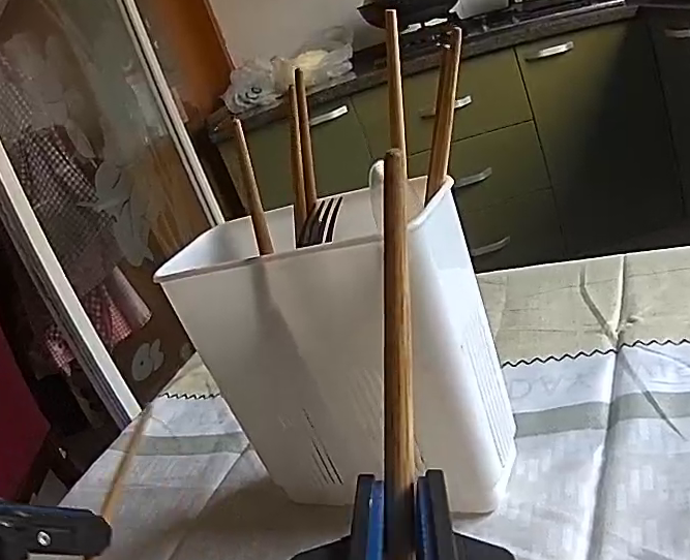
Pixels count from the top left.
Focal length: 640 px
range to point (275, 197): 1845 millimeters
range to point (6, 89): 919 millimeters
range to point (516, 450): 334 millimeters
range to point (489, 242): 1881 millimeters
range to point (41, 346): 1387 millimeters
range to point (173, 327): 1287 millimeters
